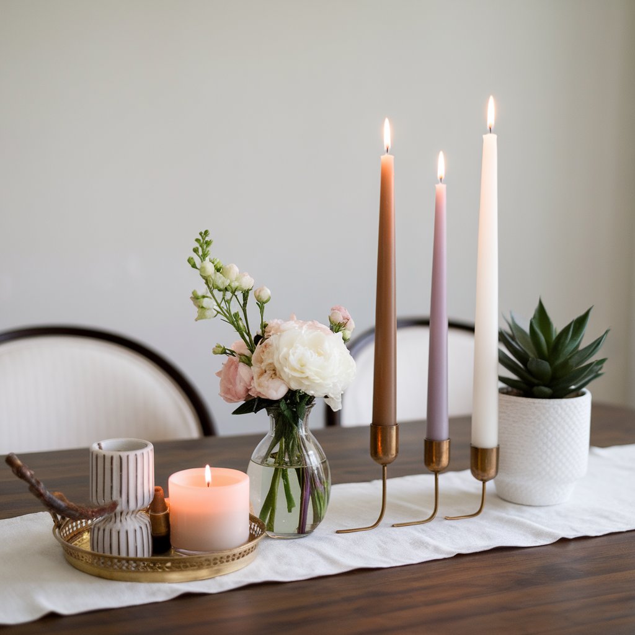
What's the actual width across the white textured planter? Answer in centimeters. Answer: 9.5
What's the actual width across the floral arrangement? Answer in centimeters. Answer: 12.3
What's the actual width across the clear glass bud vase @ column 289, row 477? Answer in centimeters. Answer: 7.5
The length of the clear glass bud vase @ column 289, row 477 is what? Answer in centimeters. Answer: 11.9
